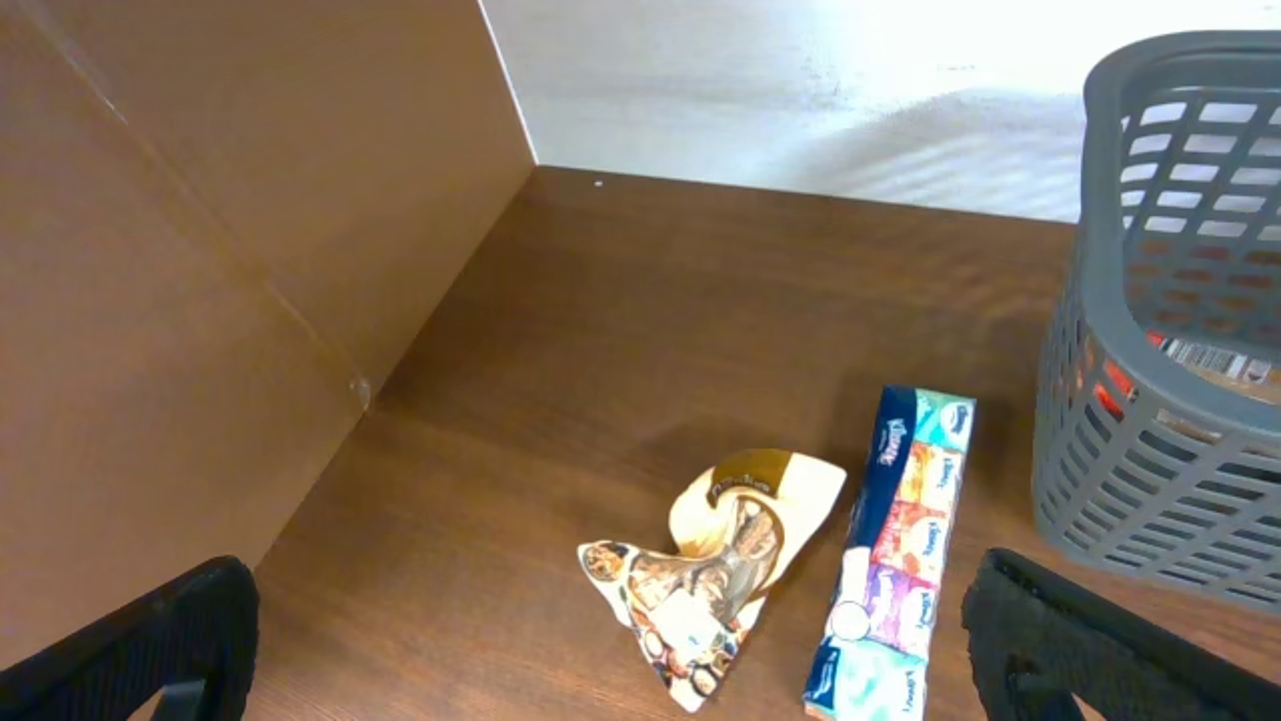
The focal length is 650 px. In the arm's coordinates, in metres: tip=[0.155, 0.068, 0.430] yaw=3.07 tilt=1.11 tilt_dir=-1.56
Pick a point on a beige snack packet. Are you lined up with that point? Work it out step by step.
Beige snack packet: at (749, 511)
Where the gripper would land if it went straight down: below the image
Gap right in the image ~ 0.020 m
Gap up in the image ~ 0.186 m
Image right, in the arm's axes = (cos(yaw), sin(yaw)) = (cos(3.07), sin(3.07)) = (-0.997, 0.072)
Image up, in the arm's axes = (-sin(yaw), cos(yaw)) = (-0.072, -0.997)
Move = gap right * image right + gap up * image up = 0.020 * (-0.997, 0.072) + 0.186 * (-0.072, -0.997) = (-0.033, -0.184) m
Target = tip + move = (0.155, 0.068) + (-0.033, -0.184) = (0.122, -0.116) m
Distance to move = sqrt((-0.033)**2 + (-0.184)**2) = 0.187 m
Lined up (within 0.02 m)? 0.187 >= 0.02, so no
